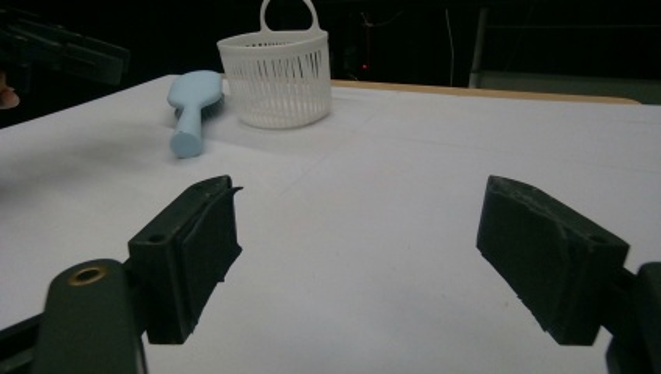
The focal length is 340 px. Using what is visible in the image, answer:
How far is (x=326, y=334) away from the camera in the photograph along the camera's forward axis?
6.68 inches

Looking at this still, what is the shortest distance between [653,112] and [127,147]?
583mm

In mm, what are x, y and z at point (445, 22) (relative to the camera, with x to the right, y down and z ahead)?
(537, -766, 1558)

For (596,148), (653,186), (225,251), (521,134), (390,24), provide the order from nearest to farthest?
(225,251) → (653,186) → (596,148) → (521,134) → (390,24)

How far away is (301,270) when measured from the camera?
208 mm

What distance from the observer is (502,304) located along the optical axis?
17.5 cm

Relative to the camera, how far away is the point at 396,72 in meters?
1.844

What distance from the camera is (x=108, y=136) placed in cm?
43.5

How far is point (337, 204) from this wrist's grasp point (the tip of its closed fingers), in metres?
0.149

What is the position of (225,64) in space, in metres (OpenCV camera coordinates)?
(-0.118, -0.140, 0.384)

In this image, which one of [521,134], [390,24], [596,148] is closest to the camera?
[596,148]

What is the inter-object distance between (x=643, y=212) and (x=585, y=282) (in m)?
0.219

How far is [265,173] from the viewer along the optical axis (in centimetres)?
31.3

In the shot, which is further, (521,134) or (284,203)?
(521,134)

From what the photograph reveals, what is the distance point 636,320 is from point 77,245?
0.308 metres

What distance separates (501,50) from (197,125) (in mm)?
1565

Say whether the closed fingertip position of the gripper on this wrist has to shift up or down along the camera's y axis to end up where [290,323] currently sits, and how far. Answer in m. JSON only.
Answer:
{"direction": "down", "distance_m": 0.063}

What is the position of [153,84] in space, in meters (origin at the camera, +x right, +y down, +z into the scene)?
(-0.333, -0.196, 0.638)

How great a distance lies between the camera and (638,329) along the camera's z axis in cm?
6.2

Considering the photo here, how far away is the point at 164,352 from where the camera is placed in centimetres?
16.9

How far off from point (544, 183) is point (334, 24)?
73.86 inches

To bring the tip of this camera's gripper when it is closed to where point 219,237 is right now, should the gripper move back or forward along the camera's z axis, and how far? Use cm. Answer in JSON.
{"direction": "back", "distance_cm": 2.5}

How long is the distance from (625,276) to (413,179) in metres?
0.215

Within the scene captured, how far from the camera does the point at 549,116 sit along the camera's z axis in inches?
14.37

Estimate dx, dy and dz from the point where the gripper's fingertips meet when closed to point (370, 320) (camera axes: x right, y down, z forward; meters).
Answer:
(0.012, 0.060, 0.062)

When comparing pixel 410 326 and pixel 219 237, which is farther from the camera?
pixel 410 326

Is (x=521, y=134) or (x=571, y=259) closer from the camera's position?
(x=571, y=259)
